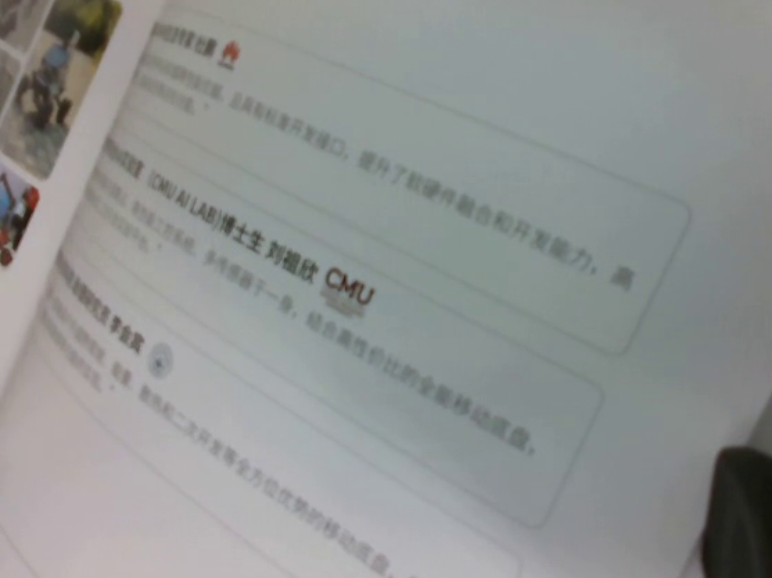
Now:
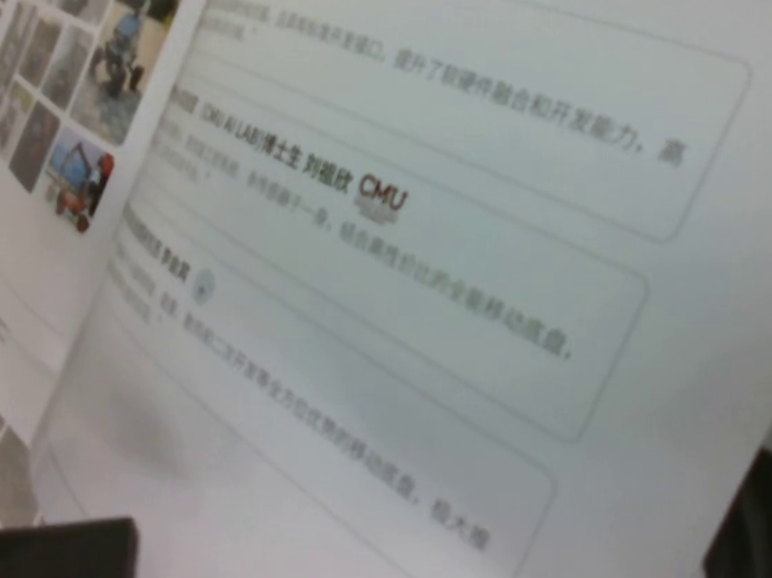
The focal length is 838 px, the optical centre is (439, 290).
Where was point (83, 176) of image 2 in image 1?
[7, 208]
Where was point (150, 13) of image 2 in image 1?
[79, 45]
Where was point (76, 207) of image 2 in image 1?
[1, 240]
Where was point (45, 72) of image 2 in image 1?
out of view
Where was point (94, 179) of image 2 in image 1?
[19, 212]
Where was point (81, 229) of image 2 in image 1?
[4, 263]
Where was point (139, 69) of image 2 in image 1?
[66, 103]
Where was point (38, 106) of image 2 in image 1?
out of view
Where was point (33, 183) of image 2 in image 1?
out of view
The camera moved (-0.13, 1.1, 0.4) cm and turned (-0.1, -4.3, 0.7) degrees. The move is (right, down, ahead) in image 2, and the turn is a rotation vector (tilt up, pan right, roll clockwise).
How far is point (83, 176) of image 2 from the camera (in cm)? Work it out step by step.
Match in image 1: (7, 208)
Lens distortion: small
With the camera's turn undone = (7, 208) rotated by (0.1, 4.3, -0.7) degrees = (83, 214)
Shift in y = 214 - 176 = 38 px
Pixels from centre = 214 - 290 = -76 px
Depth = (focal length · move down - pixels from centre · move ahead) / shift = (838 · 1.1 - (-76) · 0.4) / 38 = (921.8 - (-30.4)) / 38 = 952.2 / 38 = 25.1 cm
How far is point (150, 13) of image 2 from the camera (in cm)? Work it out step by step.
Match in image 1: (79, 45)
Lens distortion: small
With the camera's turn undone = (79, 45) rotated by (0.1, 4.3, -0.7) degrees = (148, 54)
Shift in y = 54 - 13 = 41 px
Pixels from centre = 54 - 290 = -236 px
Depth = (focal length · move down - pixels from centre · move ahead) / shift = (838 · 1.1 - (-236) · 0.4) / 41 = (921.8 - (-94.4)) / 41 = 1016.2 / 41 = 24.8 cm
